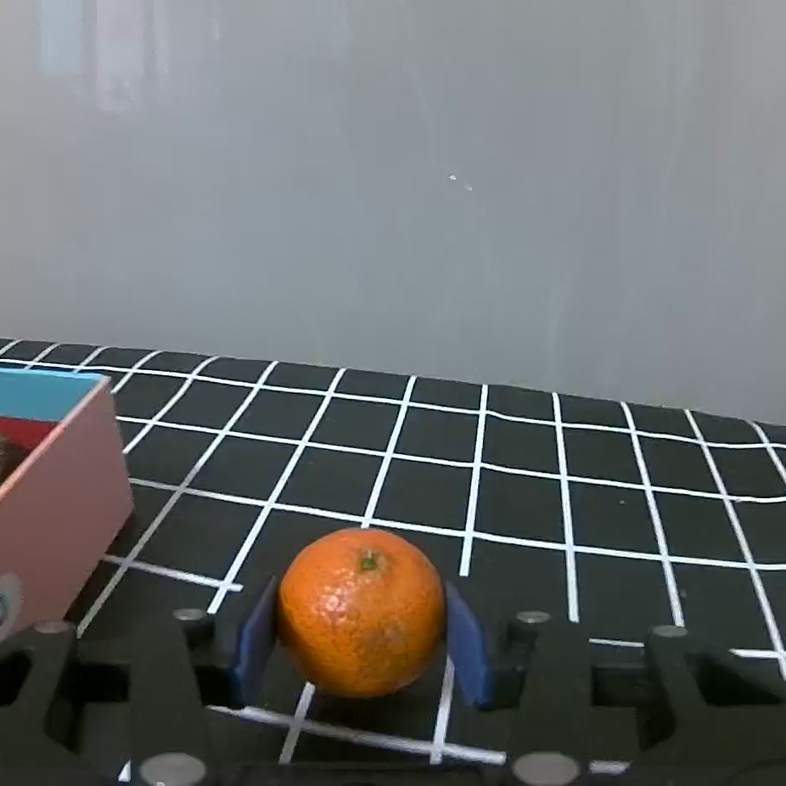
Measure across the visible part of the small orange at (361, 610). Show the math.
Real span ≈ 3.4 cm
Opposite edges: (361, 529), (361, 696)
Span in the image = 696 − 529 = 167 px
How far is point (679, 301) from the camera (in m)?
0.318
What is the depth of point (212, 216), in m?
0.362
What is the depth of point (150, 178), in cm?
35.9
